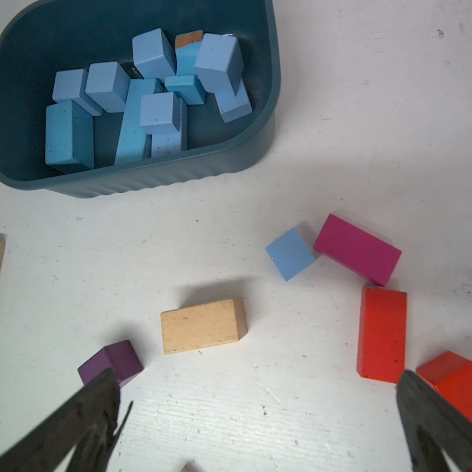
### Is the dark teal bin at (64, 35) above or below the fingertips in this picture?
above

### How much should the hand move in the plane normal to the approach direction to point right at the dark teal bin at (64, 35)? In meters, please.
0.198 to the left and 0.136 up

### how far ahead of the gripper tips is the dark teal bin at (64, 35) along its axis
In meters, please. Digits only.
0.258

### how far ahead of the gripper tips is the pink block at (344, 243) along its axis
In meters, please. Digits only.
0.121

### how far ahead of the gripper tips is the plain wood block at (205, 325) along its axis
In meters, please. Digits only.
0.086

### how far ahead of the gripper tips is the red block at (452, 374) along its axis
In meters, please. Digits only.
0.053

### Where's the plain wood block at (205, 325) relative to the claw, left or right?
left

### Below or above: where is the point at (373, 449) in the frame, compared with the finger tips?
below

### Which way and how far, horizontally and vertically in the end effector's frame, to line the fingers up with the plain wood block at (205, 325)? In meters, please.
0.040 to the left and 0.057 down

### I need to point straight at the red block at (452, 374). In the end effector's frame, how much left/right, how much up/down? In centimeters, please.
12.4 to the right and 6.4 down

